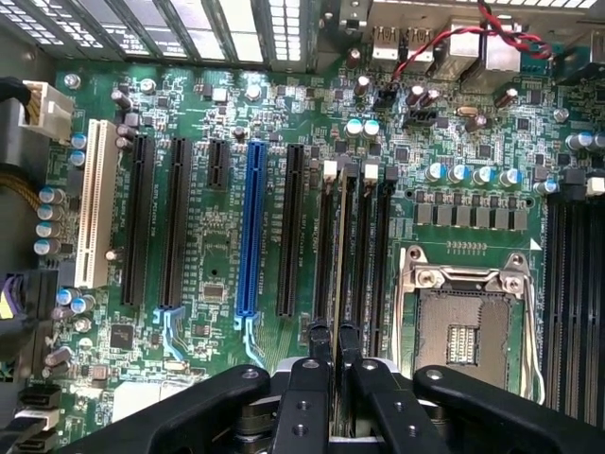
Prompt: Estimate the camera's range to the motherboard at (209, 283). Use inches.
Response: 7.9 in

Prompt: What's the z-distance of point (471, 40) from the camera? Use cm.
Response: 17.7 cm

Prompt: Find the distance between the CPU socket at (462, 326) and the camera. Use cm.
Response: 19.7 cm

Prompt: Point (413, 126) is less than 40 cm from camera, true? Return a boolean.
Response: true

